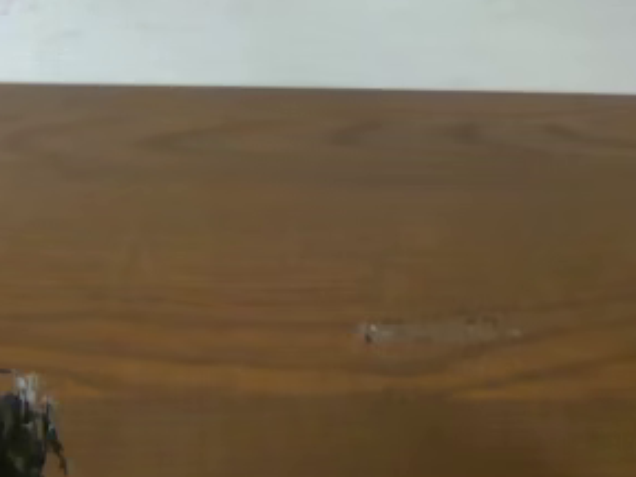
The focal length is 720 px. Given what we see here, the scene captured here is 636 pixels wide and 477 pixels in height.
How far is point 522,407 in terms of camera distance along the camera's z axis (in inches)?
12.57

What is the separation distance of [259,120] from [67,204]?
164mm

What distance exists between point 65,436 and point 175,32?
37.7 centimetres

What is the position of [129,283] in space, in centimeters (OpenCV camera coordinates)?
(-10.1, 2.4, 39.8)

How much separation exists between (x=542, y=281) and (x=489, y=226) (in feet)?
0.19

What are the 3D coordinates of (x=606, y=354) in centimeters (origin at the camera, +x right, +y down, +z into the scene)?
(14.2, 5.7, 34.6)

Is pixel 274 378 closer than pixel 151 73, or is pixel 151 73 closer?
pixel 274 378

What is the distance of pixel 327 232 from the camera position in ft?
1.42

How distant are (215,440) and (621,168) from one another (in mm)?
347

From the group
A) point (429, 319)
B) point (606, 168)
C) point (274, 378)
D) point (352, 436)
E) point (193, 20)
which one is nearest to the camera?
point (352, 436)

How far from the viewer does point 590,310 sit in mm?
372

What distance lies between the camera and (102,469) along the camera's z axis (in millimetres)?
300

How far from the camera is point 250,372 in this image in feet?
1.12

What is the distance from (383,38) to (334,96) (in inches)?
2.47

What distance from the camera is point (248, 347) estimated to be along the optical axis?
1.166 feet

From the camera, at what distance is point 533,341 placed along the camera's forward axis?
35.4 cm

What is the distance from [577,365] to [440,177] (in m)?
0.18

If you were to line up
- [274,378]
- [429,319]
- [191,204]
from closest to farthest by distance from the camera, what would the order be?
1. [274,378]
2. [429,319]
3. [191,204]

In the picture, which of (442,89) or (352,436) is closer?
(352,436)

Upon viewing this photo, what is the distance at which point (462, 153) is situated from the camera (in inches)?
20.31

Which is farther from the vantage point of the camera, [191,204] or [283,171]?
[283,171]

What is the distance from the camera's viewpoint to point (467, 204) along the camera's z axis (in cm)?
46.1

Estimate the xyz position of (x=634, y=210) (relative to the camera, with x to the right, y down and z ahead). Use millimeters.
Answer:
(207, -18, 451)
